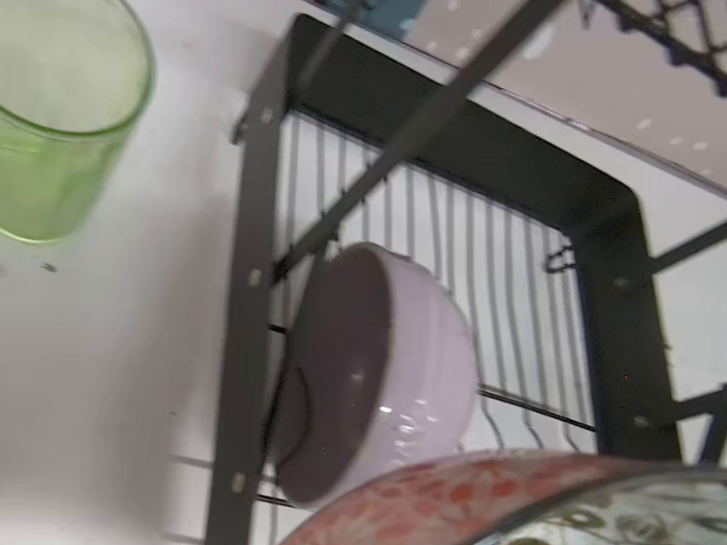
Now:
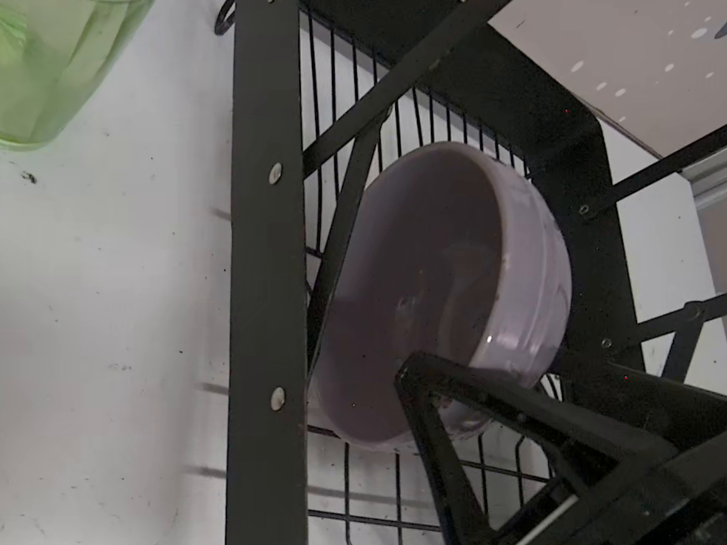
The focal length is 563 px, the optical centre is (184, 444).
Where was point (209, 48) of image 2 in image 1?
[226, 155]
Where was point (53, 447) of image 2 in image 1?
[48, 494]
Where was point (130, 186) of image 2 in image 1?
[138, 269]
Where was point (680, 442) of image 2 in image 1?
moved
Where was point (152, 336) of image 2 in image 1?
[148, 399]
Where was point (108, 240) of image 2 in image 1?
[114, 317]
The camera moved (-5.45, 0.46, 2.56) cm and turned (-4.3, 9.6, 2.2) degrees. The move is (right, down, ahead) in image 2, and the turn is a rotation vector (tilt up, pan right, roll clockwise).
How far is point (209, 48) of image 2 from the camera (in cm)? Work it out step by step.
Same point in image 1: (226, 155)
Lens distortion: small, but non-square pixels can throw off triangulation
Depth ≈ 31.6 cm
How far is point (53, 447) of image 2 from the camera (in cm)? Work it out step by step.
Same point in image 1: (48, 494)
Lens distortion: small
Corrected for the turn = (48, 494) rotated by (4.3, -9.6, -2.2) degrees = (-55, 460)
Shift in x = -55 − 53 = -108 px
Pixels from centre = -55 − 184 = -239 px
Depth = (focal length × move right − pixels from centre × move ahead) / shift = (563 × (-5.45) − (-239) × 2.56) / (-108) = (-3068.35 − (-611.84)) / (-108) = -2456.51 / (-108) = 22.7 cm
